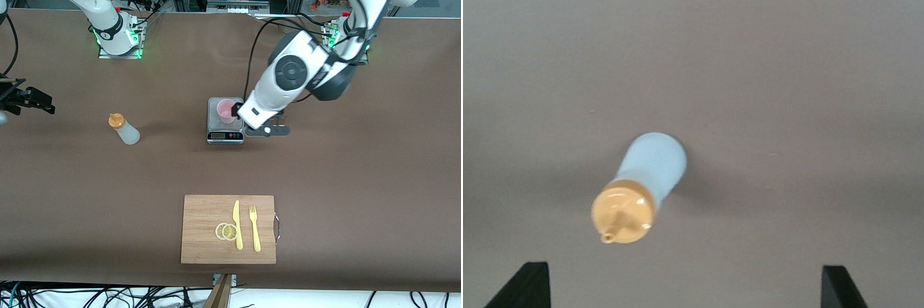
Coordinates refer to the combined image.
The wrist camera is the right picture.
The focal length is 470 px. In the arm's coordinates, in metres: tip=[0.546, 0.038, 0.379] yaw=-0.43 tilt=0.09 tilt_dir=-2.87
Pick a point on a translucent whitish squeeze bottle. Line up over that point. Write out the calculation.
Translucent whitish squeeze bottle: at (639, 190)
Going straight down, the gripper lands at: (730, 100)
Gap right in the picture ≈ -0.074 m
Gap up in the picture ≈ -0.055 m
Picture right, in the arm's axes = (cos(yaw), sin(yaw)) = (cos(-0.43), sin(-0.43)) = (0.909, -0.417)
Picture up, in the arm's axes = (-sin(yaw), cos(yaw)) = (0.417, 0.909)
Move = gap right * picture right + gap up * picture up = -0.074 * (0.909, -0.417) + (-0.055) * (0.417, 0.909) = (-0.090, -0.019) m
Target = tip + move = (0.546, 0.038) + (-0.090, -0.019) = (0.456, 0.019) m
Distance to move = sqrt((-0.090)^2 + (-0.019)^2) = 0.092 m
Lined up to begin with (within 0.02 m)? 0.092 >= 0.02, so no
